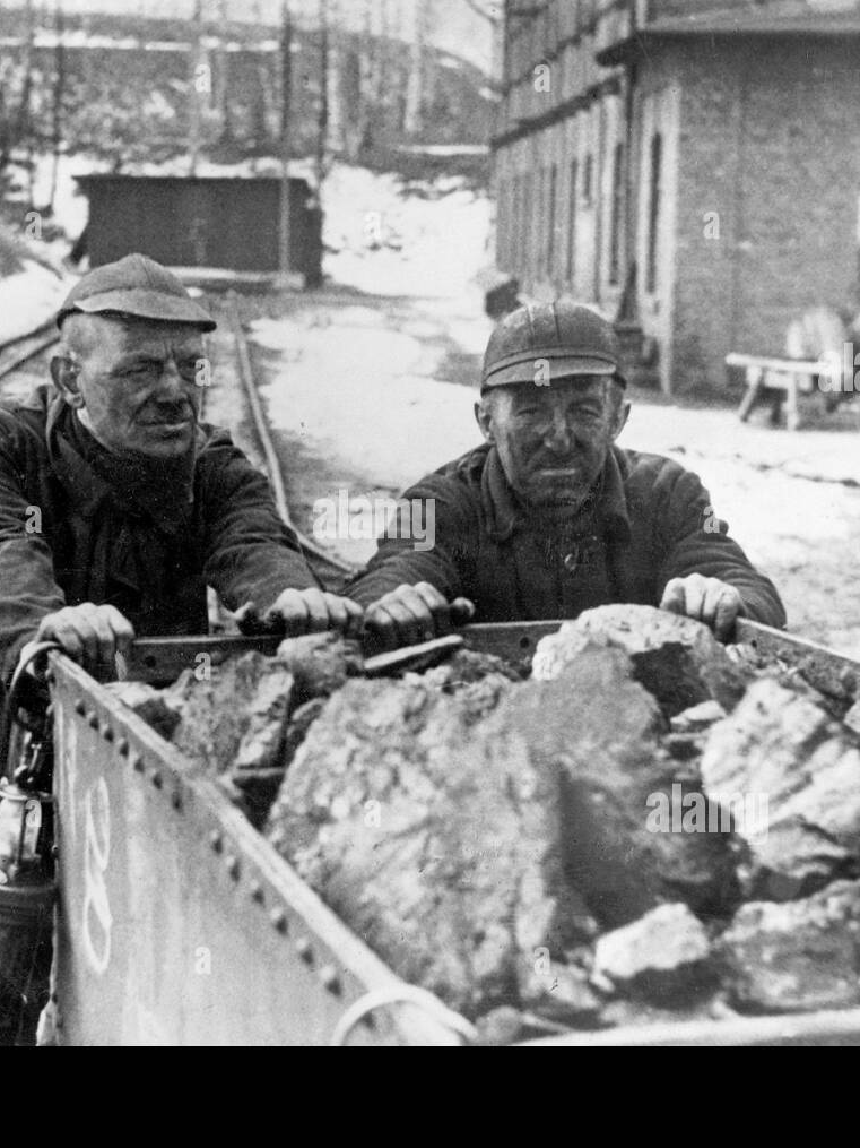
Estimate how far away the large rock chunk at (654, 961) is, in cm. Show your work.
Opposite edges: (592, 960), (714, 961)
Real size ≈ 11.4 cm
Size in the image = √((714 − 592)² + (961 − 960)²) = 122 px
Focal length ≈ 1600 px
Depth = focal length × real size ÷ size in the image = 1600 × 11.4 ÷ 122 = 149.5 cm
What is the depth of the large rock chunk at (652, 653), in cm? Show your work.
Opposite edges: (545, 636), (744, 691)
Real size ≈ 29.9 cm
Size in the image = √((744 − 545)² + (691 − 636)²) = 206 px
Depth = focal length × real size ÷ size in the image = 1600 × 29.9 ÷ 206 = 232.2 cm
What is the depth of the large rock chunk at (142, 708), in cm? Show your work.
Opposite edges: (109, 683), (173, 736)
Real size ≈ 11.7 cm
Size in the image = √((173 − 109)² + (736 − 683)²) = 83 px
Depth = focal length × real size ÷ size in the image = 1600 × 11.7 ÷ 83 = 225.5 cm
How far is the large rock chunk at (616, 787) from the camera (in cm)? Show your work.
Opposite edges: (584, 653), (709, 916)
Real size ≈ 31.4 cm
Size in the image = √((709 − 584)² + (916 − 653)²) = 291 px
Depth = focal length × real size ÷ size in the image = 1600 × 31.4 ÷ 291 = 172.6 cm
